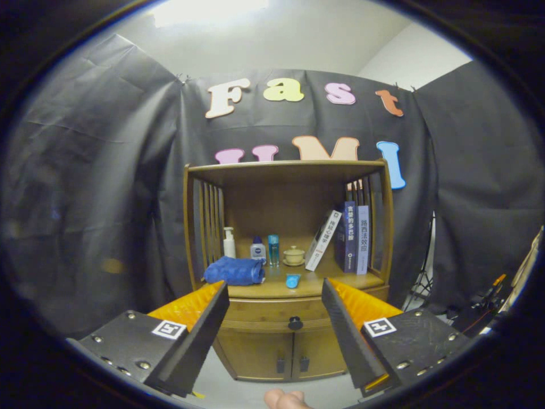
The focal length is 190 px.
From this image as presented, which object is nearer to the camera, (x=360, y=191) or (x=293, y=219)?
(x=360, y=191)

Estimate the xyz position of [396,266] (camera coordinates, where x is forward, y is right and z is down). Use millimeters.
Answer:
(830, 704, 394)

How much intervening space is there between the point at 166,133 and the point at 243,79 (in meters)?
0.621

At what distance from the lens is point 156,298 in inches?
25.99

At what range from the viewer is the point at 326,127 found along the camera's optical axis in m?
0.871

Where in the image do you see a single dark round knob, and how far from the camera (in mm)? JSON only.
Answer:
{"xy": [294, 322], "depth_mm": 364}

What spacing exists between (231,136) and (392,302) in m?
1.509

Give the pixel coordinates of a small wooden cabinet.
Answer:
(250, 358)

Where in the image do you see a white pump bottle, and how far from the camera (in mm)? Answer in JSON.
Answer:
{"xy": [229, 242], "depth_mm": 674}

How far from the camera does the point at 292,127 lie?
0.870 meters

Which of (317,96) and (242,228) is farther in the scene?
(317,96)

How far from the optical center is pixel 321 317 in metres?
0.376

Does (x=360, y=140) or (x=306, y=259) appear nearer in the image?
(x=306, y=259)

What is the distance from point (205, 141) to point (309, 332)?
1.028 m

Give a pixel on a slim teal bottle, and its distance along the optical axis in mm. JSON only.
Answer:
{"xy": [273, 249], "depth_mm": 691}

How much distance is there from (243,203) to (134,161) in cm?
54.0

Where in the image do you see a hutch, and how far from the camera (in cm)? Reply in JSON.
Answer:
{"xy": [285, 169], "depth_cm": 50.2}

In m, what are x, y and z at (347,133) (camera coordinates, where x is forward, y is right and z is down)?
(0.866, 0.391, -0.439)

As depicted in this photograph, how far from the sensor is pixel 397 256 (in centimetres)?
82.0

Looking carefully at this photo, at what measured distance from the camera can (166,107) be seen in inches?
31.07

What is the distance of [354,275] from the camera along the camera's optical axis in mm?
514

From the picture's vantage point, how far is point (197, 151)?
2.883ft

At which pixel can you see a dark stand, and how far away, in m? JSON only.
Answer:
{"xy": [424, 283], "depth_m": 0.920}
